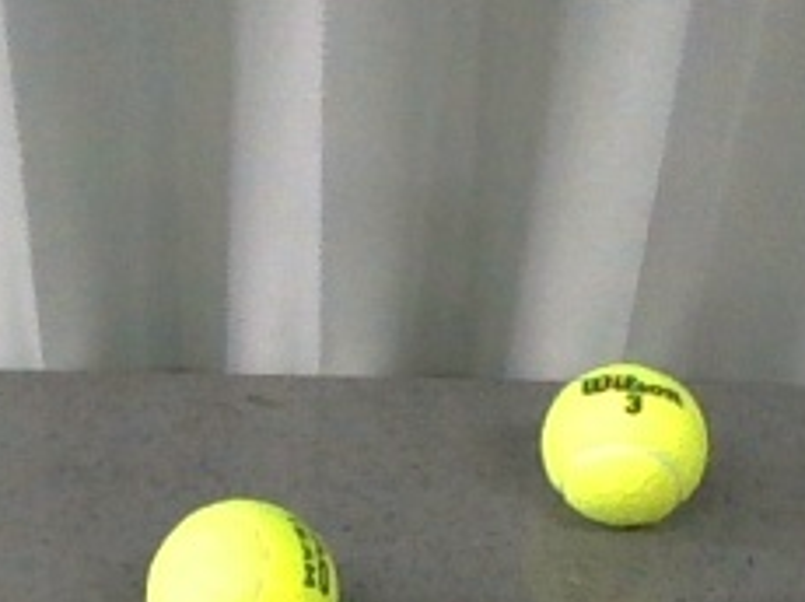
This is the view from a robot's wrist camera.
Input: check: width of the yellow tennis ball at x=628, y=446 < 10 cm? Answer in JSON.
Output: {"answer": true}
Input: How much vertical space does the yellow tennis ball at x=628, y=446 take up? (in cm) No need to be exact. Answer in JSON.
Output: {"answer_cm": 6}
